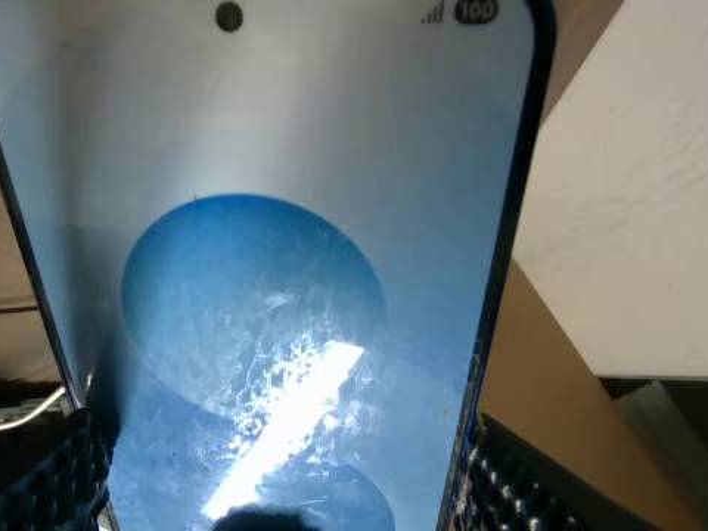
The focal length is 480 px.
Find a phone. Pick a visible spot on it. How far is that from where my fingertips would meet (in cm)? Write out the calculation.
Where the fingertips would meet: pixel (277, 435), depth ≈ 9.5 cm
Phone: pixel (260, 152), depth ≈ 7.4 cm
Forward = object depth − fingertip depth = 7.4 − 9.5 = -2.1 cm
Right of the fingertips ≈ -0.2 cm
Down from the fingertips ≈ -5.1 cm
Straight-line distance = √(forward² + right² + down²) = √((-2.1)² + (-0.2)² + (-5.1)²) = 5.5 cm
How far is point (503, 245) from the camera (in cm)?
7.6
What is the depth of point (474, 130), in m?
0.07
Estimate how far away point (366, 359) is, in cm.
8.5
